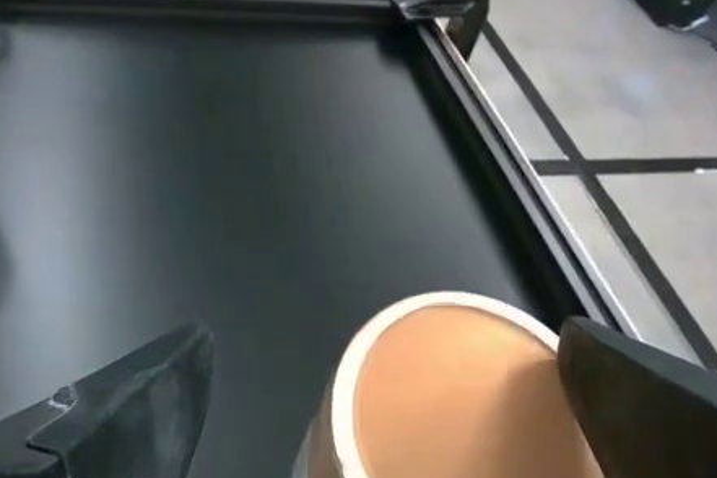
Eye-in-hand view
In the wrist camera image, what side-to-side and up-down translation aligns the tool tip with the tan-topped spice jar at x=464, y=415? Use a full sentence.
To aim the arm at the tan-topped spice jar at x=464, y=415, jog it 1.2 centimeters right and 0.7 centimeters down.

